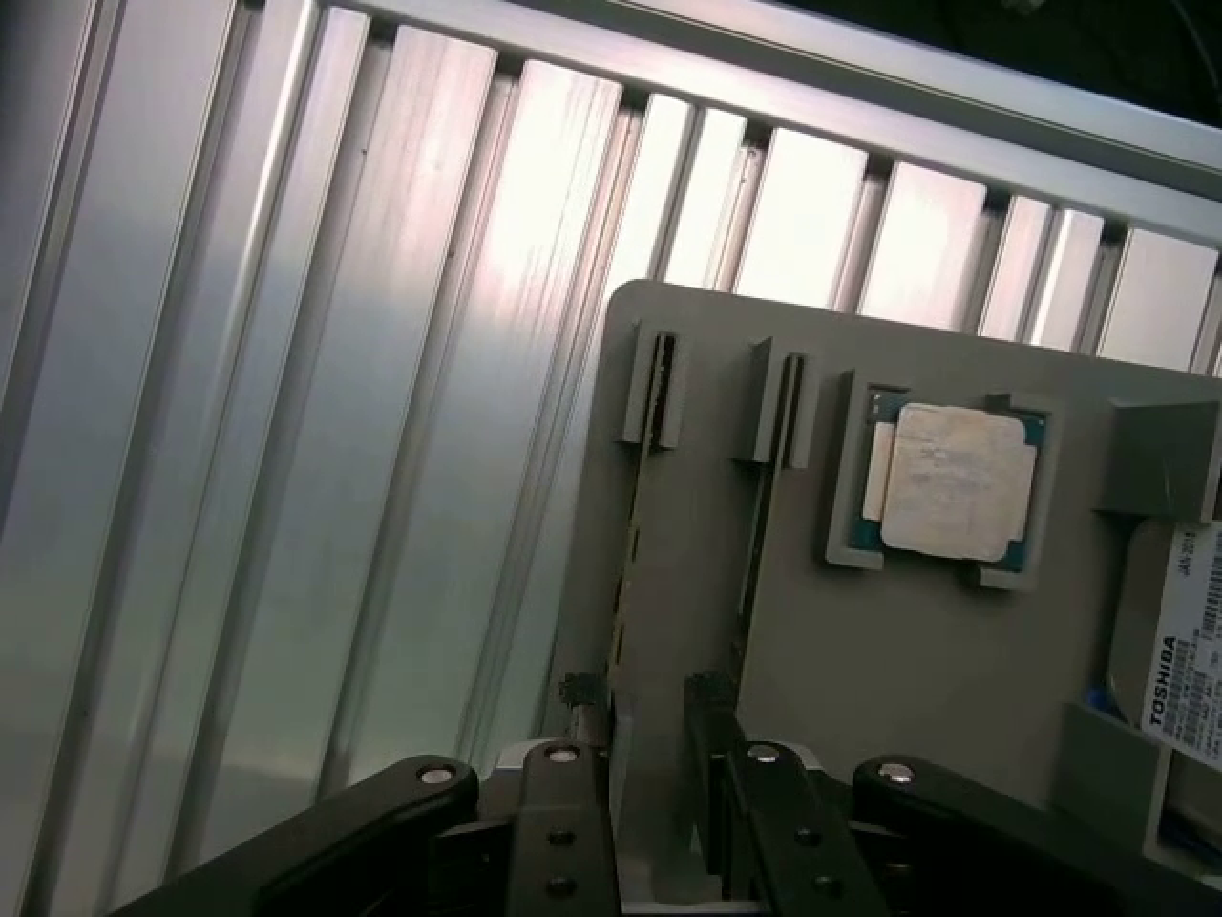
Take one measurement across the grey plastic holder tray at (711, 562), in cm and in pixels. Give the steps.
Physical size ≈ 17.0 cm
Edges: (570, 565), (1105, 652)
Size in pixels = √((1105 - 570)² + (652 - 565)²) = 542 px
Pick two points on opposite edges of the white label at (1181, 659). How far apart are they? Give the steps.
Physical size ≈ 6.0 cm
Edges: (1181, 528), (1181, 751)
Size in pixels = 751 - 528 = 223 px
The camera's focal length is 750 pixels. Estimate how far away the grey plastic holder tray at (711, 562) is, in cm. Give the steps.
Depth = focal length · physical size / size in pixels = 750 · 17.0 / 542 = 23.5 cm
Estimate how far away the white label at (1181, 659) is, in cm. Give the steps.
Depth = focal length · physical size / size in pixels = 750 · 6.0 / 223 = 20.2 cm
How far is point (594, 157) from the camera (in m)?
0.233
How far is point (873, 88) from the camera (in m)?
0.236
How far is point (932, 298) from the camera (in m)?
0.237
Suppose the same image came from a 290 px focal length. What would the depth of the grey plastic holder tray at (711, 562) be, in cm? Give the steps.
Depth = focal length · physical size / size in pixels = 290 · 17.0 / 542 = 9.1 cm
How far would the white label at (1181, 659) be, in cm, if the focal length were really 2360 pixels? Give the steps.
Depth = focal length · physical size / size in pixels = 2360 · 6.0 / 223 = 63.5 cm
